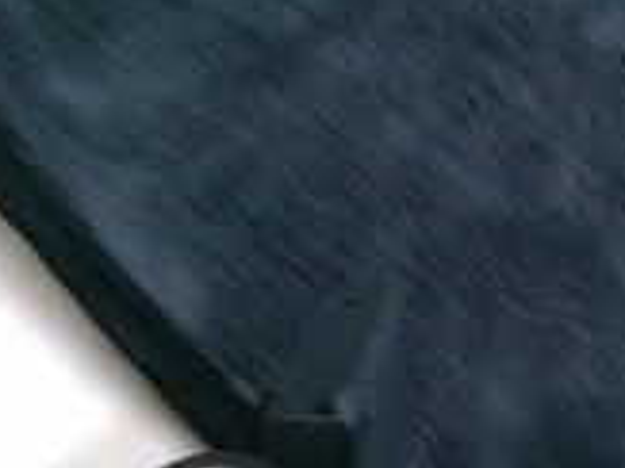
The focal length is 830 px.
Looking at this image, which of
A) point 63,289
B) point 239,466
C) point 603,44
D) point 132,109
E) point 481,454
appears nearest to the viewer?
point 239,466

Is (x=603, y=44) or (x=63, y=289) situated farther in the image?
(x=603, y=44)

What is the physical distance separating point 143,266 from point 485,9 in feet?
0.37

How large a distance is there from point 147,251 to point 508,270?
0.236 feet

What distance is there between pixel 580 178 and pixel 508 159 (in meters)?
0.02

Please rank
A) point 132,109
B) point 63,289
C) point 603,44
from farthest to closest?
1. point 603,44
2. point 132,109
3. point 63,289

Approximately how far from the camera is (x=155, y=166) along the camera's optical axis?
180mm

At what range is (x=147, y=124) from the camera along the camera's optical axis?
186mm

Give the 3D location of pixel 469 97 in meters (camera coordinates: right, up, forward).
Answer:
(0.038, 0.033, 0.199)

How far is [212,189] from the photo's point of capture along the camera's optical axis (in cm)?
17.8

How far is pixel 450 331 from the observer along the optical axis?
0.536 ft

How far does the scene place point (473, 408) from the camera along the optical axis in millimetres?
153

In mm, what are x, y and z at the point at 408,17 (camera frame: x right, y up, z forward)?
(25, 54, 211)

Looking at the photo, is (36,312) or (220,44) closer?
(36,312)

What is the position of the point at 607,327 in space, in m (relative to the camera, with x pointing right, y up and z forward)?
(0.061, -0.019, 0.165)

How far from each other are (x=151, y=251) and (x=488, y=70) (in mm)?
93

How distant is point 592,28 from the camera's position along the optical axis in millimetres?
217

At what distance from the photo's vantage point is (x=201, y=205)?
0.17m

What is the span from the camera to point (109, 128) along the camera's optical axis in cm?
18.4

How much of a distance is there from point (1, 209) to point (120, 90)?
3.6 centimetres

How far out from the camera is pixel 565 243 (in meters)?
0.18

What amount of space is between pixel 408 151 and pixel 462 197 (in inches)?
0.64

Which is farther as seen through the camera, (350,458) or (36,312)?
(36,312)
